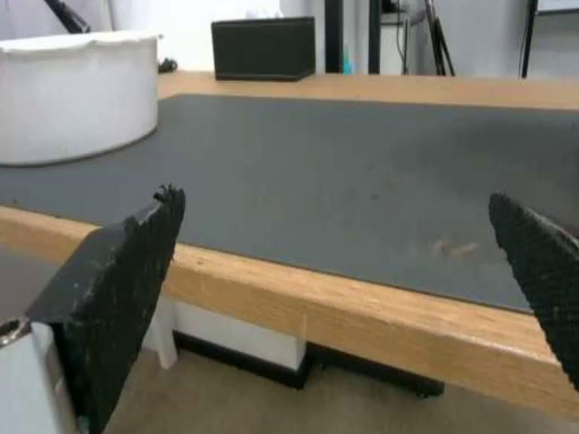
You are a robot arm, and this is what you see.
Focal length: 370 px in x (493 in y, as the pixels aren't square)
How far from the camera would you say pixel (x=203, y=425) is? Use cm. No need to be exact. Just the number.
115
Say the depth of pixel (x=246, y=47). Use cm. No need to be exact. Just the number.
79
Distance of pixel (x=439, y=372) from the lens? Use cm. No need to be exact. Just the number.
20
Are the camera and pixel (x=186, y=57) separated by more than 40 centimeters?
yes
